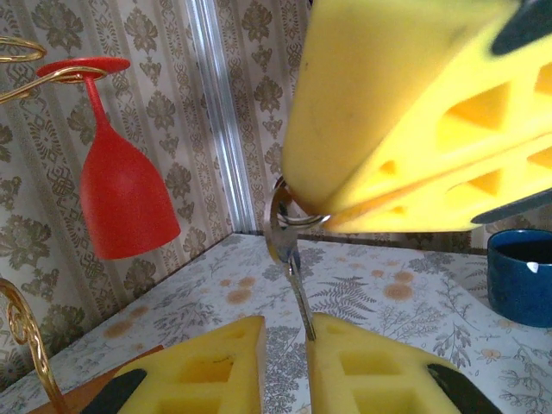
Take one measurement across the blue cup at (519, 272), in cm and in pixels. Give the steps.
True span ≈ 11.1 cm
Edges: (519, 229), (519, 323)
Apparent span = 323 - 229 = 94 px
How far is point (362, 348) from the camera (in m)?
0.071
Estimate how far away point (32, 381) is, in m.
0.414
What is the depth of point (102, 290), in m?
0.532
